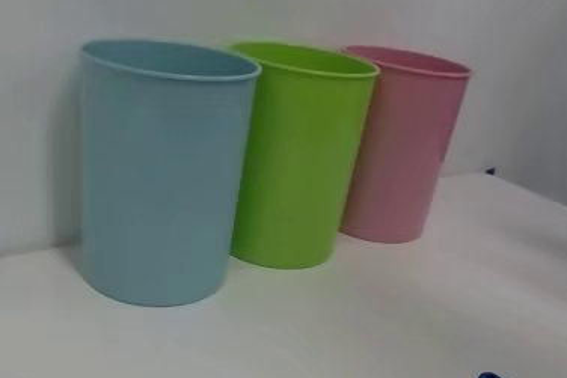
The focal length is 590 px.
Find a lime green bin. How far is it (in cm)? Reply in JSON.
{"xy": [308, 124], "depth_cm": 56.7}
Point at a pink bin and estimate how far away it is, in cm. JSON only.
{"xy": [413, 113], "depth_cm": 65.7}
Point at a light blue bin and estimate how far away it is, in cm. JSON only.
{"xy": [162, 146], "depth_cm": 47.5}
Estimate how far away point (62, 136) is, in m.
0.579
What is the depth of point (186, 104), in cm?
45.9
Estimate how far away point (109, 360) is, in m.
0.471
